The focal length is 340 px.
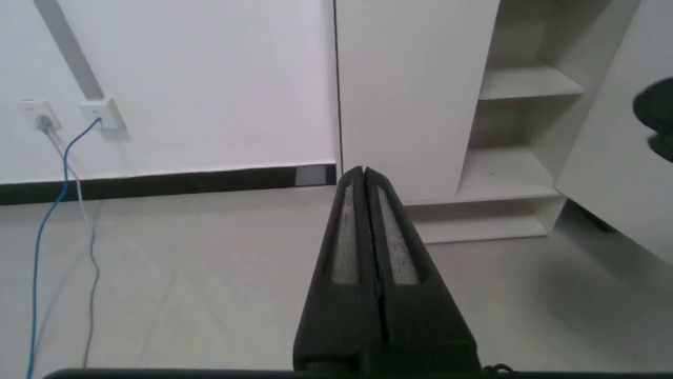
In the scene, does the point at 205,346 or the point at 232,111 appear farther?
the point at 232,111

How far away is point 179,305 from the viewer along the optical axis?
1.996 ft

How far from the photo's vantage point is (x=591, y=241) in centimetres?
68.2

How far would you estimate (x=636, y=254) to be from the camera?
0.654 m

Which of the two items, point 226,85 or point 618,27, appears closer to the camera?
point 618,27

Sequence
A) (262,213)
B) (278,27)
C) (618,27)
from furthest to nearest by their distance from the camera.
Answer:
(262,213) > (278,27) > (618,27)

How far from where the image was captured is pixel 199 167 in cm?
79.2

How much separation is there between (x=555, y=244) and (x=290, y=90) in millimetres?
618

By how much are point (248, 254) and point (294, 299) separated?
0.144 metres

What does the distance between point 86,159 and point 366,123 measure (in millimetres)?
655

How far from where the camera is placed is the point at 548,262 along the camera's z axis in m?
0.649

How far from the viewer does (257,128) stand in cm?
74.1

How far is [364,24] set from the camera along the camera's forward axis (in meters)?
0.417

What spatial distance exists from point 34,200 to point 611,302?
123.0 cm

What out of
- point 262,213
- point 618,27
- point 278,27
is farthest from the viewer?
point 262,213

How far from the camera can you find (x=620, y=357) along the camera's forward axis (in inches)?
20.08

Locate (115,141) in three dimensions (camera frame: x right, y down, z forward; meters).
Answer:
(-0.472, -0.114, 0.740)

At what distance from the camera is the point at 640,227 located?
1.653 ft

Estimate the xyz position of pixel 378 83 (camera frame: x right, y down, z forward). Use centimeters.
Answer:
(6.2, -15.0, 46.6)

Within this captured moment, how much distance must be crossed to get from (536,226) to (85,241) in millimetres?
950

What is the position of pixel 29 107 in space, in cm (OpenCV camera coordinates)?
(-60.9, -17.3, 68.5)

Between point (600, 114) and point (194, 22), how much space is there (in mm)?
684
